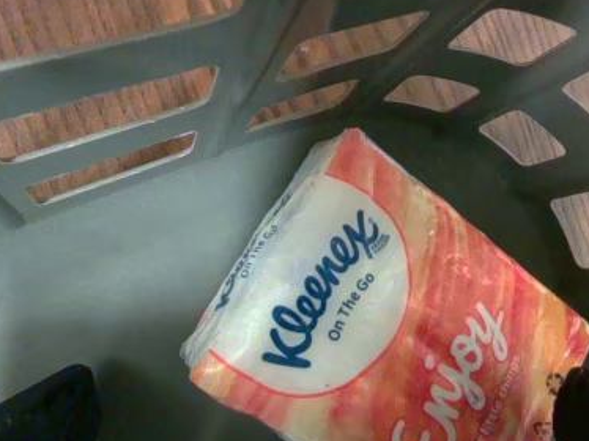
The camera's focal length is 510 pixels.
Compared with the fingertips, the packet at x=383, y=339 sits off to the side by 1.2 cm right.
